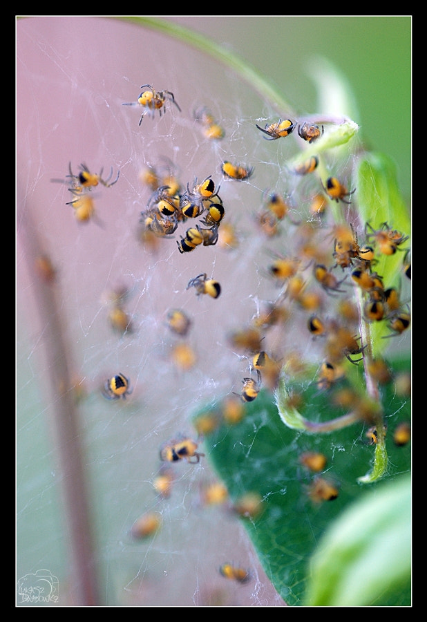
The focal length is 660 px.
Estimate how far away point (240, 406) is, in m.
0.05
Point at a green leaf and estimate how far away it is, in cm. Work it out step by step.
Position in the image: (291, 481)
Endpoints: (251, 539), (407, 361)
Span in the image = sqrt((407 - 251)^2 + (539 - 361)^2) = 237 px
Physical span: about 1.7 cm
Distance from the camera = focal length * physical span / span in the image = 660 * 1.7 / 237 = 4.7 cm
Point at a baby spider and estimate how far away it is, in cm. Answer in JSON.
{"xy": [153, 101], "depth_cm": 4.7}
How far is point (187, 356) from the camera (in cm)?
5.0
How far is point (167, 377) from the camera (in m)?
0.05
